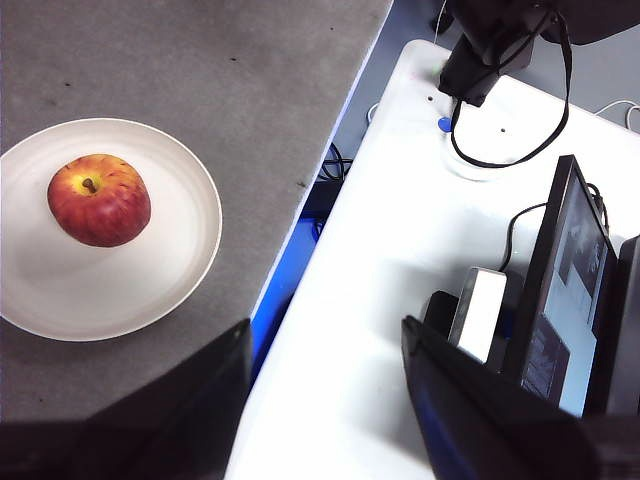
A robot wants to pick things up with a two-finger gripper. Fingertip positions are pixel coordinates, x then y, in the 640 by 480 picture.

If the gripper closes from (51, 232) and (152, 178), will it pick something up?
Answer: Yes

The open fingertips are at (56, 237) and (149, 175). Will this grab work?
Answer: Yes

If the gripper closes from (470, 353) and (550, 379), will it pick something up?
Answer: No

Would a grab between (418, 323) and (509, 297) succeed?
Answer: Yes

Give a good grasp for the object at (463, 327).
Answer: [[421, 311], [501, 338]]

